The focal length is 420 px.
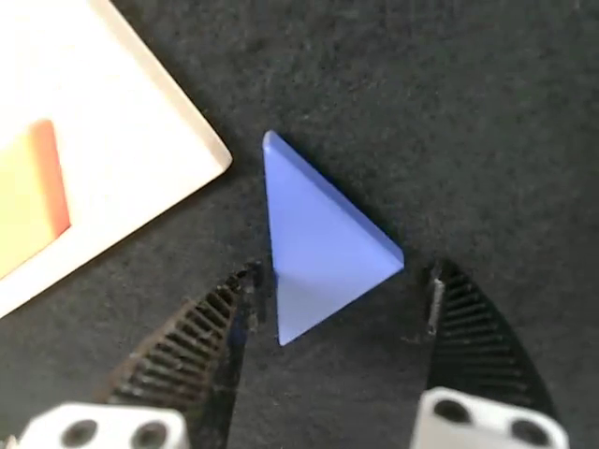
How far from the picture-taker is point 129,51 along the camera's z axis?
10.3 cm

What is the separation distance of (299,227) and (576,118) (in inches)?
2.81

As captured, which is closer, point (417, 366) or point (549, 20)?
point (549, 20)

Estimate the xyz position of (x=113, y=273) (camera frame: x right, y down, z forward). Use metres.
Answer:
(-0.061, 0.019, 0.145)

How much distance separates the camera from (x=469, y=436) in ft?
0.237

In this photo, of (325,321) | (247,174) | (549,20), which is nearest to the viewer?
(549,20)

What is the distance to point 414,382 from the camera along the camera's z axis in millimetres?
150

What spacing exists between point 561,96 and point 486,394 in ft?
0.221

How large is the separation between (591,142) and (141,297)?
14.0cm

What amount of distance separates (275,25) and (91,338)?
0.442ft

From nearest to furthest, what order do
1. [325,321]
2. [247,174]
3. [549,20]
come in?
1. [549,20]
2. [247,174]
3. [325,321]

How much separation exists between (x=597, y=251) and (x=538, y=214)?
0.020 m

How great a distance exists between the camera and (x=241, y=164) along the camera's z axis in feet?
0.384

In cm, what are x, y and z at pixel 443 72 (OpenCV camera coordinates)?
(3.4, -3.3, 9.7)

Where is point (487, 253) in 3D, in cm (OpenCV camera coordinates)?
(5.4, 1.0, 12.0)

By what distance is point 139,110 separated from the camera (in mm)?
111

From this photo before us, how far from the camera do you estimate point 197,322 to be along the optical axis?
0.336ft

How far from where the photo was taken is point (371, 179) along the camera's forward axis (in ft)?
0.373

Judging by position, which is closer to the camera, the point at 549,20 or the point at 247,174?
the point at 549,20

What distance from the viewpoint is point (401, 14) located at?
0.093 metres

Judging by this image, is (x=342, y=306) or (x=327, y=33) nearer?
(x=327, y=33)

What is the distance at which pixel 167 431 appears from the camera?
74 mm

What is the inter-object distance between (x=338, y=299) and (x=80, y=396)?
132mm
